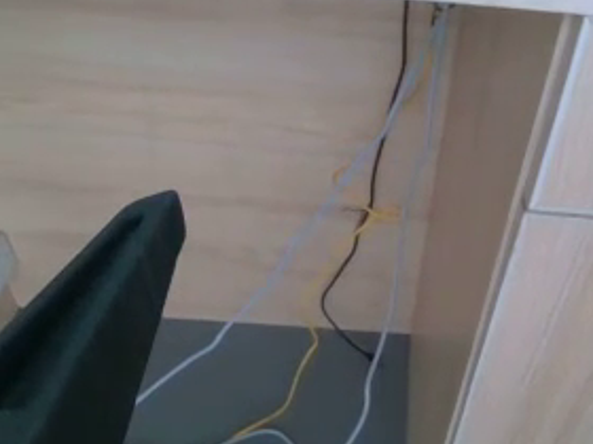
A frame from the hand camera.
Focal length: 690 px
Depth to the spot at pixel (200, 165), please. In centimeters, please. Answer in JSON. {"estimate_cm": 110}
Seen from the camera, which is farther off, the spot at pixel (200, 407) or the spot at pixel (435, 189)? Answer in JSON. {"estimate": "spot at pixel (200, 407)"}
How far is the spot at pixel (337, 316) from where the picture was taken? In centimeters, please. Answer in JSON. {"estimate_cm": 131}
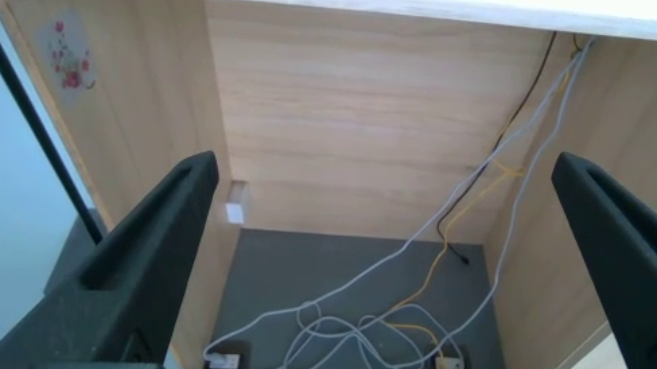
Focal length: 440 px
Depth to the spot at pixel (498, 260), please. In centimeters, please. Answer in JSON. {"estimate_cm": 121}
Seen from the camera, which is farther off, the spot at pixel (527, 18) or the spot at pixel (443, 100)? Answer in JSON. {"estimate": "spot at pixel (443, 100)"}
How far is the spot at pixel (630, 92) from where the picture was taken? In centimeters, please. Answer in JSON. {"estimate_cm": 72}
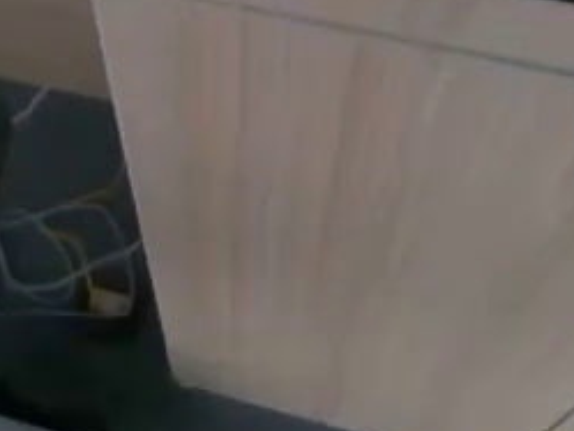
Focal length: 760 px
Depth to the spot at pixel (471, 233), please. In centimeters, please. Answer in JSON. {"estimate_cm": 62}
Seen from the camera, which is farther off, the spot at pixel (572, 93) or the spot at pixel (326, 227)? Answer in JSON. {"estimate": "spot at pixel (326, 227)"}
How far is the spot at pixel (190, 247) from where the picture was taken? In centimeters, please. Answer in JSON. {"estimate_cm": 78}
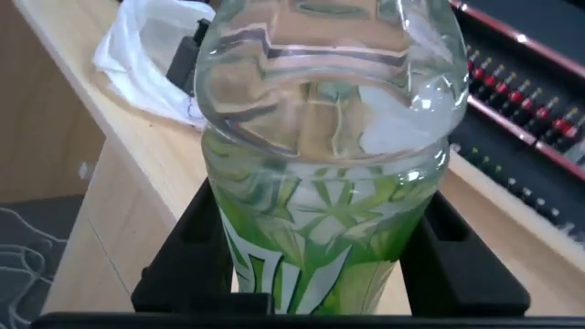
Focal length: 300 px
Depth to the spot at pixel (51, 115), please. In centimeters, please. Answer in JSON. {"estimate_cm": 108}
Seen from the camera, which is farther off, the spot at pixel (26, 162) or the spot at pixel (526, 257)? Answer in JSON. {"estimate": "spot at pixel (26, 162)"}
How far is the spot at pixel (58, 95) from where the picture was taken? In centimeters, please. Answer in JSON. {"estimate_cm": 105}
